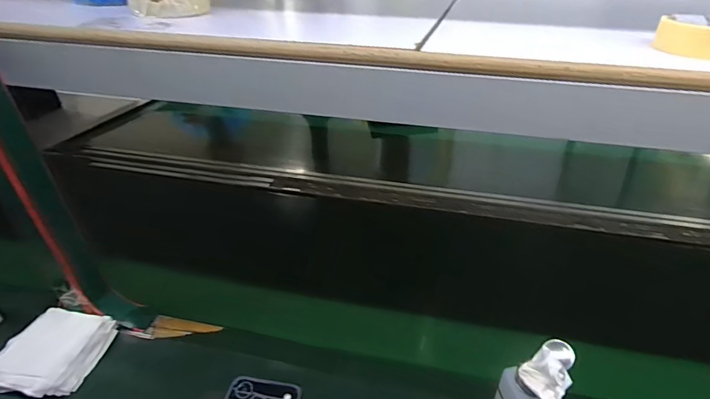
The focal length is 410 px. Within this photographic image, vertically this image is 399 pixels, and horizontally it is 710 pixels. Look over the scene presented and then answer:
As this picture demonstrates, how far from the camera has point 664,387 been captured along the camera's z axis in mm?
629

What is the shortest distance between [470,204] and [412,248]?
188 mm

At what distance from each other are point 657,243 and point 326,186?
0.713 m

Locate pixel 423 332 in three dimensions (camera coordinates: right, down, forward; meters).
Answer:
(0.152, 0.292, 0.876)

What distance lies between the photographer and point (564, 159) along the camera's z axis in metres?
2.595

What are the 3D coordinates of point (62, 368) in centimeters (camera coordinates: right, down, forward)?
(-36.9, 21.7, 55.5)

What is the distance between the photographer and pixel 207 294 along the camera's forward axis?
2.394 feet

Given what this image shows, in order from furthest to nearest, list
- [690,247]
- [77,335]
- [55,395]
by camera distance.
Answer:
[690,247]
[77,335]
[55,395]

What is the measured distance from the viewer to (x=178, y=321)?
25.66 inches

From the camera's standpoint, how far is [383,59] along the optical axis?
1.209 ft

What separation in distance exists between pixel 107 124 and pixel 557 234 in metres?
1.250

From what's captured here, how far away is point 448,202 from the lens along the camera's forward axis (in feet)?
3.090

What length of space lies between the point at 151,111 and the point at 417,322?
3.772 ft

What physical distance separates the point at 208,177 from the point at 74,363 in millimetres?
508

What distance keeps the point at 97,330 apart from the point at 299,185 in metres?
0.529

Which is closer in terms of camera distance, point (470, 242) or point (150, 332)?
point (150, 332)

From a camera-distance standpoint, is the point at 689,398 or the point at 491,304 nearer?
the point at 689,398

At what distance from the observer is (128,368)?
0.568 metres

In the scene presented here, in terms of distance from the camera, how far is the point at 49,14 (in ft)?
1.881

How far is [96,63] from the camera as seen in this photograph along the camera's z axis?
0.671 meters

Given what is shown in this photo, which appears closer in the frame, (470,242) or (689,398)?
(689,398)

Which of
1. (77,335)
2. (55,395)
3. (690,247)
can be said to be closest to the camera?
(55,395)

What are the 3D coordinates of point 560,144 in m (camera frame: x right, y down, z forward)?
(1.310, -0.346, 2.533)
